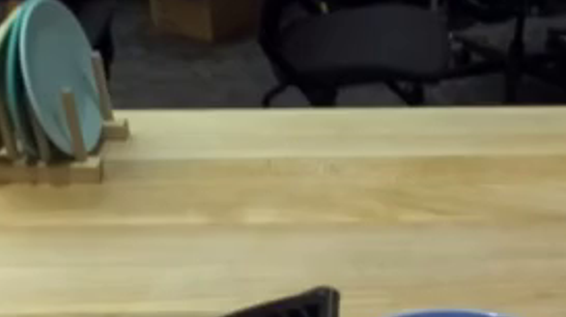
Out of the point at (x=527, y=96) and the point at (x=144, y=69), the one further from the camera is the point at (x=144, y=69).
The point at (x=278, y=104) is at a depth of 2577 mm.
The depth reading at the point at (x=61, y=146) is 556 mm.
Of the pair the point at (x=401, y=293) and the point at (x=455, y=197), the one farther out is the point at (x=455, y=197).
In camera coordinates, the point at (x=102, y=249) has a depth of 503 mm.
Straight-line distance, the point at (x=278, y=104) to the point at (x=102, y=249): 2091 mm.
